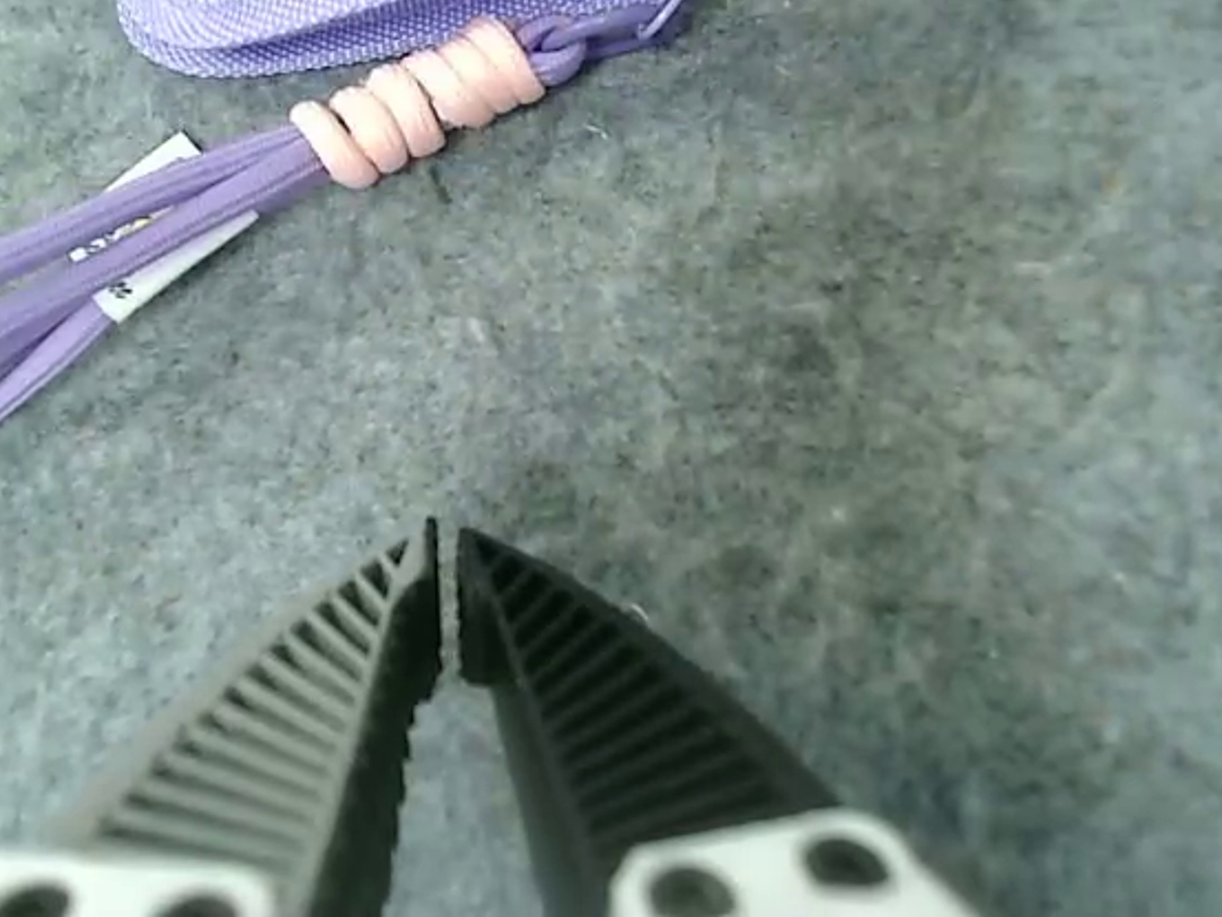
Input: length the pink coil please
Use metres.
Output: 0.04 m
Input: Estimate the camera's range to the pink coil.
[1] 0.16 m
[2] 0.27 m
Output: 1
